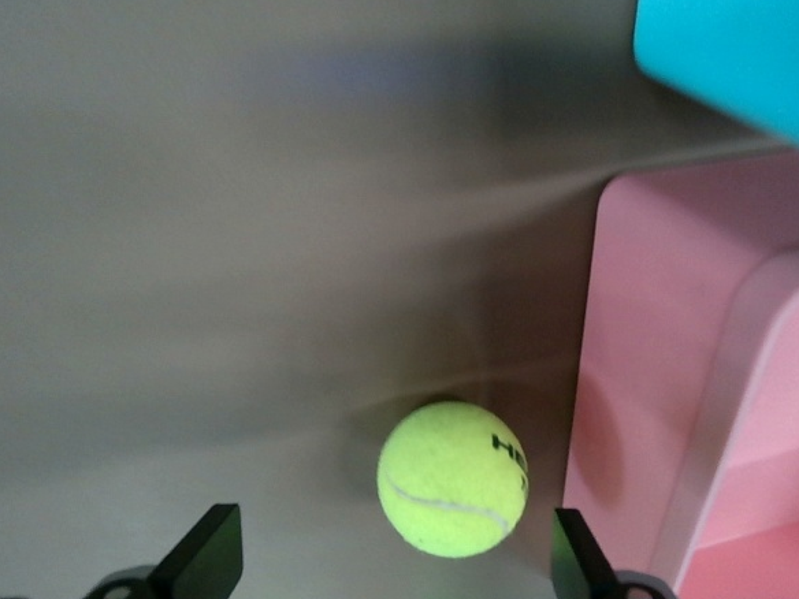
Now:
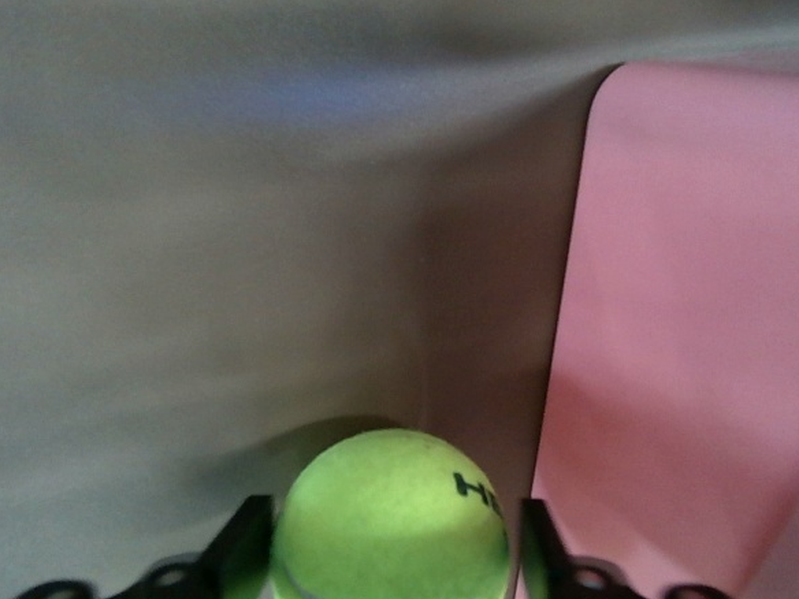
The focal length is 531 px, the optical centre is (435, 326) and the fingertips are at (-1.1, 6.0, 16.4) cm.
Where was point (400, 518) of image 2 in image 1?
[454, 454]
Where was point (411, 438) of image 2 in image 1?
[470, 409]
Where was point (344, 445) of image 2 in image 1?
[428, 408]
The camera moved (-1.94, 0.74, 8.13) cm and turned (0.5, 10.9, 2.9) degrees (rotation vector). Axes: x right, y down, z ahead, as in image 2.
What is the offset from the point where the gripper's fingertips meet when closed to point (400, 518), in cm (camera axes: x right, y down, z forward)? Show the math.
Same point in image 1: (454, 454)
Lens distortion: small
Corrected for the turn = (454, 454) rotated by (-0.5, -10.9, -2.9) degrees = (359, 462)
Disparity in y = 462 - 518 = -56 px
Pixels from centre = 462 - 326 = 136 px
Depth = (focal length × move down - pixels from centre × move ahead) / disparity = (531 × 0.74 - 136 × 8.13) / (-56) = (392.94 - 1105.68) / (-56) = -712.74 / (-56) = 12.7 cm
Right of the camera = (x - centre x) × depth / focal length = (400 - 435) × 12.7 / 531 = -0.8 cm
Down from the camera = (y - centre y) × depth / focal length = (518 - 326) × 12.7 / 531 = 4.6 cm
Offset = (right, down, depth) - fingertips = (-0.8, 4.6, 12.7) - (-1.1, 6.0, 16.4) = (0.3, -1.4, -3.7) cm
Is that point where the fingertips would close? maybe
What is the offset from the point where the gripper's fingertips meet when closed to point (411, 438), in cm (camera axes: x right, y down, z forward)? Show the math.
Same point in image 1: (470, 409)
Lens distortion: small
Corrected for the turn = (470, 409) rotated by (-0.5, -10.9, -2.9) degrees = (373, 415)
Disparity in x = 373 - 411 = -38 px
Pixels from centre = 373 - 435 = -62 px
Depth = (focal length × move right - pixels from centre × move ahead) / disparity = (531 × (-1.94) - (-62) × 8.13) / (-38) = (-1030.14 - (-504.06)) / (-38) = -526.08 / (-38) = 13.8 cm
Right of the camera = (x - centre x) × depth / focal length = (411 - 435) × 13.8 / 531 = -0.6 cm
Down from the camera = (y - centre y) × depth / focal length = (438 - 326) × 13.8 / 531 = 2.9 cm
Offset = (right, down, depth) - fingertips = (-0.6, 2.9, 13.8) - (-1.1, 6.0, 16.4) = (0.5, -3.1, -2.6) cm
Is that point where the fingertips would close? no
